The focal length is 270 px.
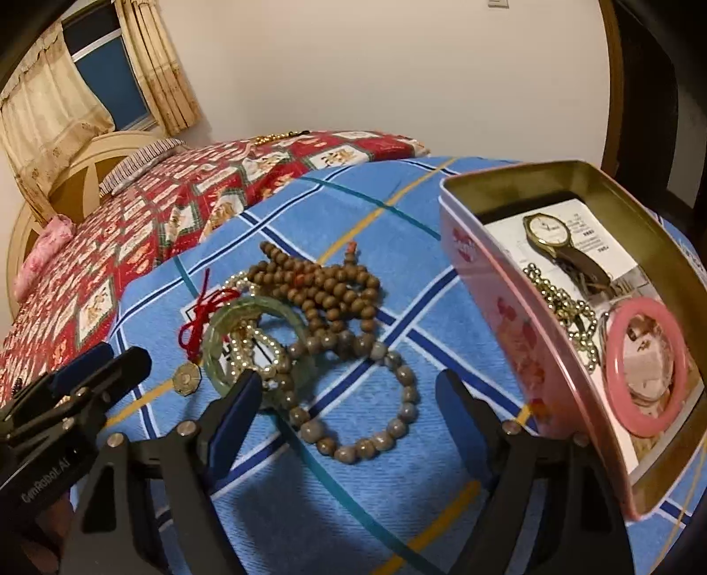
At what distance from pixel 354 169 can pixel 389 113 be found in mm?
1231

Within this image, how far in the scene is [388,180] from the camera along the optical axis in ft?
0.745

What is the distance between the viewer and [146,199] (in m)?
0.593

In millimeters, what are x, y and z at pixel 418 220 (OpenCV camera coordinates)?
(55, -61, 191)

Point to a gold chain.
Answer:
[561, 305]

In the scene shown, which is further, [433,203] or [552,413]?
[433,203]

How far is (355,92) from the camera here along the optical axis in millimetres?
1133

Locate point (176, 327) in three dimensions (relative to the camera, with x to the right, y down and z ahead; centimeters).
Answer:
(-12.3, 1.8, 17.0)

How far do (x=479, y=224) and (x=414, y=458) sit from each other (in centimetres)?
10.9

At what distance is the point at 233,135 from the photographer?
1797mm

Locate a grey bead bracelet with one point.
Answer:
[397, 427]

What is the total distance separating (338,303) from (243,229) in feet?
0.453

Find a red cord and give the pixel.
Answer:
(199, 318)

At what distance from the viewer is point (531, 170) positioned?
0.144m

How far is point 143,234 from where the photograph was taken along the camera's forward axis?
33.0cm

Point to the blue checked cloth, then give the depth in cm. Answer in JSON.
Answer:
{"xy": [397, 212], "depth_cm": 19.9}

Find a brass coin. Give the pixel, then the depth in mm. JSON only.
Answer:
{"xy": [186, 378], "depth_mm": 147}

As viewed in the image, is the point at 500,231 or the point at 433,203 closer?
the point at 500,231

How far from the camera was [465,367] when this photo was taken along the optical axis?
4.70 inches

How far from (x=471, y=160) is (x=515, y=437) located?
0.265 metres

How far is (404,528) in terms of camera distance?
3.12 inches

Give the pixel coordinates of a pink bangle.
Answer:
(645, 371)

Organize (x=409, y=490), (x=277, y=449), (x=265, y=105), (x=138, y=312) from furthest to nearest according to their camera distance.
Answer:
(x=265, y=105) > (x=138, y=312) > (x=277, y=449) > (x=409, y=490)
